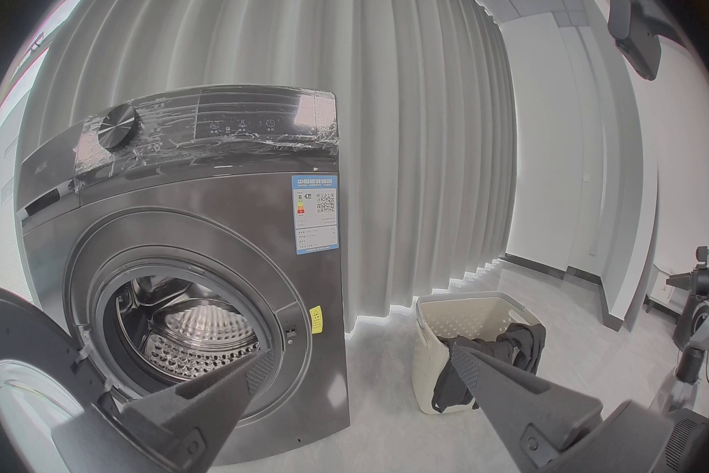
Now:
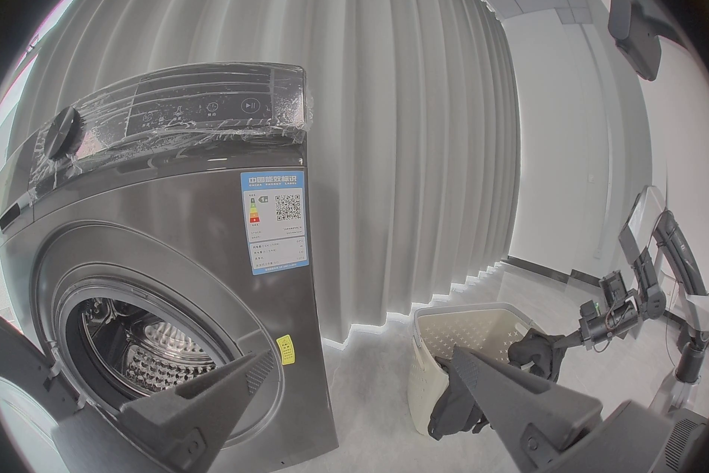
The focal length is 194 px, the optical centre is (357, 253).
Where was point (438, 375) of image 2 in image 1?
[440, 349]
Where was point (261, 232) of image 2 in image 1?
[304, 221]
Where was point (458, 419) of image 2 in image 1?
[459, 389]
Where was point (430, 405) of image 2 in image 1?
[433, 380]
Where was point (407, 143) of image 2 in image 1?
[409, 147]
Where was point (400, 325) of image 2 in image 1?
[403, 317]
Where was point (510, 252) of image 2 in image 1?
[507, 250]
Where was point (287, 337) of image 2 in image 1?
[318, 308]
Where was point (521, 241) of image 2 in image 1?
[518, 239]
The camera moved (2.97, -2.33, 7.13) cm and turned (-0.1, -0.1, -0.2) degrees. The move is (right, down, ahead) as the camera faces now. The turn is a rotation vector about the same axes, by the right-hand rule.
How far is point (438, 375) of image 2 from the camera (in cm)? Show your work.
Same point in image 1: (440, 349)
Lens distortion: too large to triangulate
Depth by eye ≈ 34.7 cm
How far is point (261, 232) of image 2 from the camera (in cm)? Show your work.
Same point in image 1: (304, 221)
Lens distortion: too large to triangulate
Depth by eye ≈ 19.3 cm
